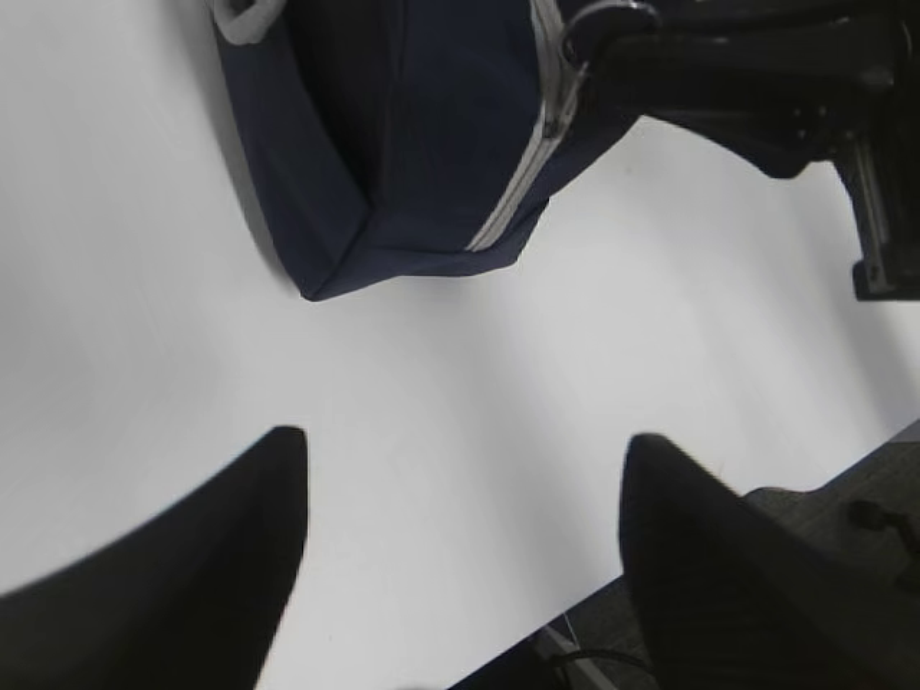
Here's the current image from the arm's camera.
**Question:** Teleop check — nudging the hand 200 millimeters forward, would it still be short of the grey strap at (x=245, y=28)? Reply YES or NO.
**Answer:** YES.

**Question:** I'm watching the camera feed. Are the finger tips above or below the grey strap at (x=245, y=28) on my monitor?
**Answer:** Below.

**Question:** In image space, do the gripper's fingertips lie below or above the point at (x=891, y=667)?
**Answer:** Above.

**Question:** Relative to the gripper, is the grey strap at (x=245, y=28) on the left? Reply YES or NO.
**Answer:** YES.

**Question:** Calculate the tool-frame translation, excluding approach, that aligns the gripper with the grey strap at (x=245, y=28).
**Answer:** Left: 103 millimeters, up: 81 millimeters.

